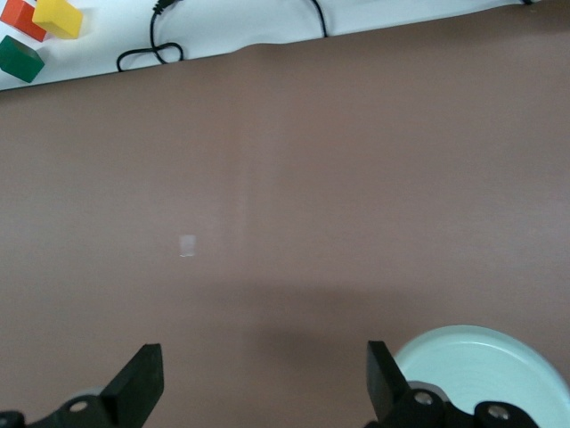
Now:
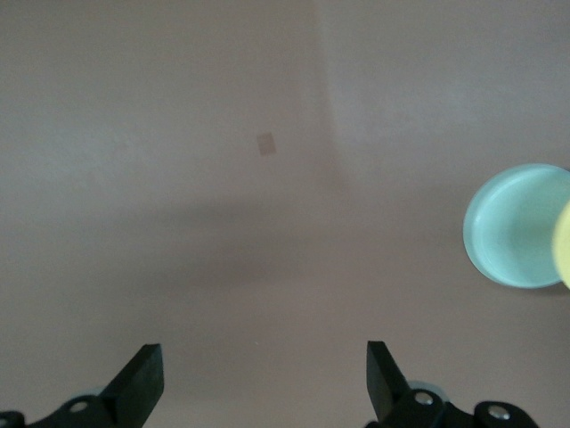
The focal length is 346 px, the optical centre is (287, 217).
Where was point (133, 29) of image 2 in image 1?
[109, 127]
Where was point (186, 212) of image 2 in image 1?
[106, 295]
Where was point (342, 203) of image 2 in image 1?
[243, 324]
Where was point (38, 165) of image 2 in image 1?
[17, 226]
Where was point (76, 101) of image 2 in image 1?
[56, 178]
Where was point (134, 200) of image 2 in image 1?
[71, 272]
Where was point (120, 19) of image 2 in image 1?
[103, 118]
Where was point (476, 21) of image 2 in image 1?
[409, 149]
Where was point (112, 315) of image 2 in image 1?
[22, 383]
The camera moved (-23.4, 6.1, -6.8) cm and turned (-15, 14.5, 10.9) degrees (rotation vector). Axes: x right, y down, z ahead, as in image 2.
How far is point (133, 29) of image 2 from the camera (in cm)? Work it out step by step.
In image 1: (109, 127)
Lens distortion: small
Without the rotation = (109, 127) rotated by (15, -14.5, -10.9) degrees = (-83, 48)
Disparity in x = -83 - 133 = -216 px
Pixels from centre = -83 - 287 = -370 px
Depth = (focal length × move right - pixels from centre × move ahead) / disparity = (346 × (-23.4) - (-370) × (-6.8)) / (-216) = (-8096.4 - 2516) / (-216) = -10612.4 / (-216) = 49.1 cm
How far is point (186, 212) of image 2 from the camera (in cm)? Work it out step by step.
In image 1: (106, 295)
Lens distortion: small
Without the rotation = (106, 295) rotated by (15, -14.5, -10.9) degrees = (-1, 255)
Disparity in x = -1 - 186 = -187 px
Pixels from centre = -1 - 287 = -288 px
Depth = (focal length × move right - pixels from centre × move ahead) / disparity = (346 × (-23.4) - (-288) × (-6.8)) / (-187) = (-8096.4 - 1958.4) / (-187) = -10054.8 / (-187) = 53.8 cm
